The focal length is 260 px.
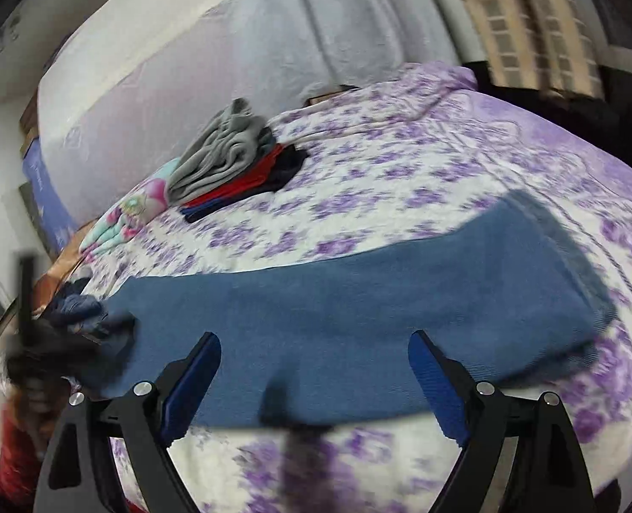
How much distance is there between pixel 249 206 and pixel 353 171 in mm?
181

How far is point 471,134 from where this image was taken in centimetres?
39.0

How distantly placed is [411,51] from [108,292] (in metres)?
1.05

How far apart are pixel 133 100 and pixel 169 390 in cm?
115.7

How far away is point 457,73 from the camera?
0.52 metres

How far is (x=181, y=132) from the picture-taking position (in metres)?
0.83

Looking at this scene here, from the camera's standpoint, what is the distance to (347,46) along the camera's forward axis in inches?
24.23

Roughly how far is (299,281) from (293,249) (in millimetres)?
97

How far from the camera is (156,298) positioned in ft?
0.76

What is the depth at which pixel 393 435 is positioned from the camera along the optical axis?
0.09 m

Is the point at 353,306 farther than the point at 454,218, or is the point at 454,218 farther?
the point at 454,218

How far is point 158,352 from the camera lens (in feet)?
0.57

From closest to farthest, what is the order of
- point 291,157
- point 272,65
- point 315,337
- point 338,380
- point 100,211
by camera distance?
point 338,380 < point 315,337 < point 291,157 < point 272,65 < point 100,211

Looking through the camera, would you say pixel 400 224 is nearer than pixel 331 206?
Yes

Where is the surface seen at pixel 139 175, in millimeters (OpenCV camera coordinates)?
(-764, -359, 916)

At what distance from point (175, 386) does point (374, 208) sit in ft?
0.82

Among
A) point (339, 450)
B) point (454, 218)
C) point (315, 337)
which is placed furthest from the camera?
point (454, 218)

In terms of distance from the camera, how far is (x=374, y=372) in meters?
0.12

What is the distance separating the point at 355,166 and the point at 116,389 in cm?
44.1

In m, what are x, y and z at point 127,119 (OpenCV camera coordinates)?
(-0.767, -0.567, 0.760)

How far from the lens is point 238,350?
157 mm

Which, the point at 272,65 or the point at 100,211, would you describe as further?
the point at 100,211

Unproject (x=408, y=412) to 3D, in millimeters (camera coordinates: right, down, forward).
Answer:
(42, 70, 99)
